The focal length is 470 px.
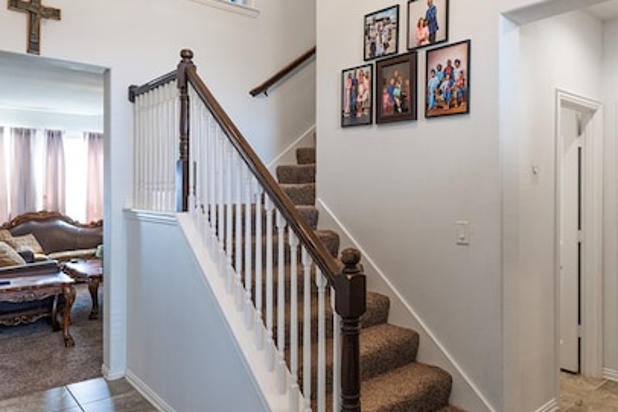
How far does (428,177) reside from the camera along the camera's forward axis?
8.99 ft

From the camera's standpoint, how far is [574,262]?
3.50 metres

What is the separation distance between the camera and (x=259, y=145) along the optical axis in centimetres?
433

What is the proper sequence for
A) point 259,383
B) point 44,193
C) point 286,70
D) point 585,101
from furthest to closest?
1. point 44,193
2. point 286,70
3. point 585,101
4. point 259,383

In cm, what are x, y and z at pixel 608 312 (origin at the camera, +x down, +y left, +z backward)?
(83, -232, -340)

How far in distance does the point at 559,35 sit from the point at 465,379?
229cm

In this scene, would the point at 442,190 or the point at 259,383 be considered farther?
the point at 442,190

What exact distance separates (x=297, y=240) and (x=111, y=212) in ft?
7.02

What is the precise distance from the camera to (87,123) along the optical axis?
8713 mm

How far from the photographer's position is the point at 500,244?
93.4 inches

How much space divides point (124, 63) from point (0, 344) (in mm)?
2987

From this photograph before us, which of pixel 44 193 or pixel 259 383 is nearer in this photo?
pixel 259 383

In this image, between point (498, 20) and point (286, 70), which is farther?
point (286, 70)

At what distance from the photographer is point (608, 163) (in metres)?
3.38

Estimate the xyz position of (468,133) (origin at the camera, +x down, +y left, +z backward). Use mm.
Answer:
(-409, -891, -2510)

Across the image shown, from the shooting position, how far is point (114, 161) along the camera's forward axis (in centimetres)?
370

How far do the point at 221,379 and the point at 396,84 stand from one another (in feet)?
6.45

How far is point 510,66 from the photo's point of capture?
7.79 feet

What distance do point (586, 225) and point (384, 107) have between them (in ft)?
6.36

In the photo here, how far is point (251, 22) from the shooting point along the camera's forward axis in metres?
4.27

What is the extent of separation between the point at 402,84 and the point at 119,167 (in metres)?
2.22

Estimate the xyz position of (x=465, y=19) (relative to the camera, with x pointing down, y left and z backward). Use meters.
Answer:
(-1.05, -0.88, -2.50)

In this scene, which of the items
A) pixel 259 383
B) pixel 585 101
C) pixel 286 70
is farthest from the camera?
pixel 286 70
